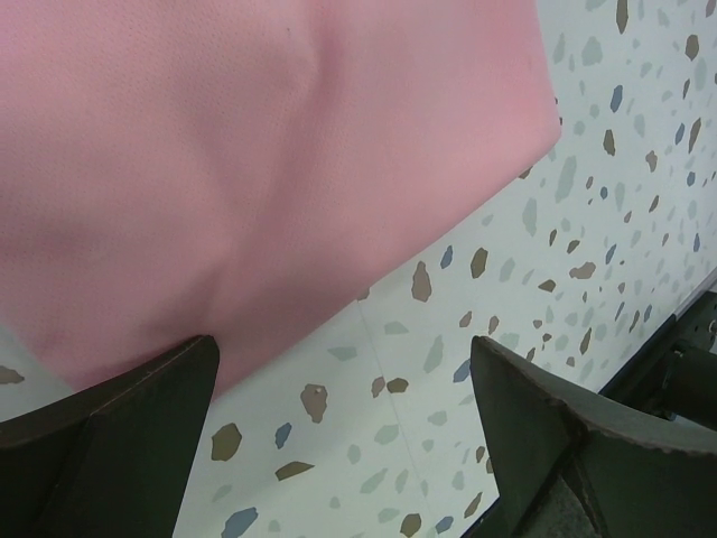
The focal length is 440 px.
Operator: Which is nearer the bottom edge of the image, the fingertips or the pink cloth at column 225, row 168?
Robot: the fingertips
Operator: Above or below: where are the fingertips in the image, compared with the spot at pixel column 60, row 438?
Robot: above
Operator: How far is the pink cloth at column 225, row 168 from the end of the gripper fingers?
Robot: 6.8 centimetres
